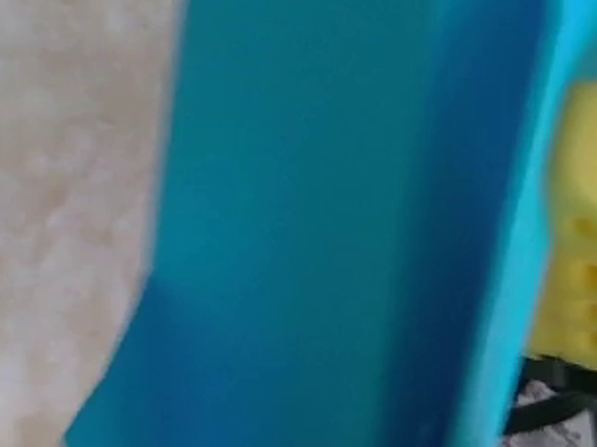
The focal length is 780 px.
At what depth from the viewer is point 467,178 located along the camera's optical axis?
104 millimetres

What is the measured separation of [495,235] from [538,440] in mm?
714

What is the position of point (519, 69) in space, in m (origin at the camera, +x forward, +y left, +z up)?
(0.106, -0.028, 0.020)

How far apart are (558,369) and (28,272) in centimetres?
26.9

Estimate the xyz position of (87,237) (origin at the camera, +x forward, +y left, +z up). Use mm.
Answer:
(415, 116, -8)

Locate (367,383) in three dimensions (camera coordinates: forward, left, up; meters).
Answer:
(0.102, -0.009, -0.020)

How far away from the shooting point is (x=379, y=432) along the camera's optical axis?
10.0cm

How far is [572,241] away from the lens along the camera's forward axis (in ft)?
0.365

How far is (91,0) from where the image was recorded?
0.449 meters

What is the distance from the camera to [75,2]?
1.413 ft

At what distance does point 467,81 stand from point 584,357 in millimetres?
59

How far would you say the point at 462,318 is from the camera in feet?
0.333

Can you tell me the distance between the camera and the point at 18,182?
0.359 meters

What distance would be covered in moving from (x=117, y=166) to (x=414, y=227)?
1.241 feet

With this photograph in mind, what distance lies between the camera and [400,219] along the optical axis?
0.103 meters

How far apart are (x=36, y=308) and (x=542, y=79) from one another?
1.021 ft

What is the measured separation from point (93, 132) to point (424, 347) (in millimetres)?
366

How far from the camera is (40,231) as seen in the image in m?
0.373
